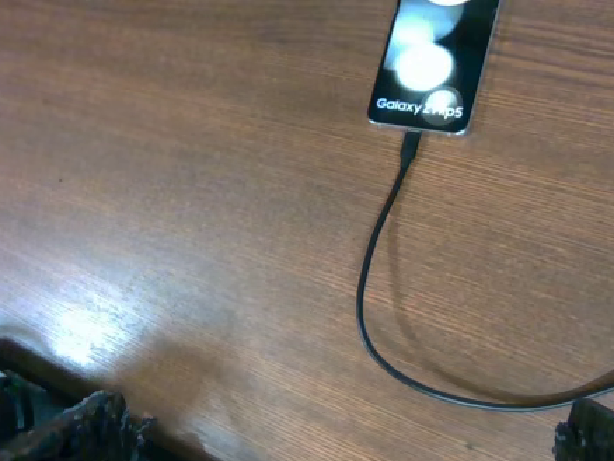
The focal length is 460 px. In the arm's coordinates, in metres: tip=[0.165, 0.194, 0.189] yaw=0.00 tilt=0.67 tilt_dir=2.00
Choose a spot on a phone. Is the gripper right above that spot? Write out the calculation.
Phone: at (443, 28)
Where the gripper would land: (452, 359)
Offset right in the image ≈ 0.002 m
Offset up in the image ≈ 0.221 m
Image right, in the arm's axes = (cos(yaw), sin(yaw)) = (cos(0.00), sin(0.00)) = (1.000, 0.000)
Image up, in the arm's axes = (-sin(yaw), cos(yaw)) = (0.000, 1.000)
Move = offset right × image right + offset up × image up = 0.002 × (1.000, 0.000) + 0.221 × (0.000, 1.000) = (0.002, 0.221) m
New position = tip + move = (0.165, 0.194) + (0.002, 0.221) = (0.167, 0.415) m
Distance to move = √(0.002² + 0.221²) = 0.221 m
Lined up (within 0.02 m)? 0.221 ≥ 0.02, so no
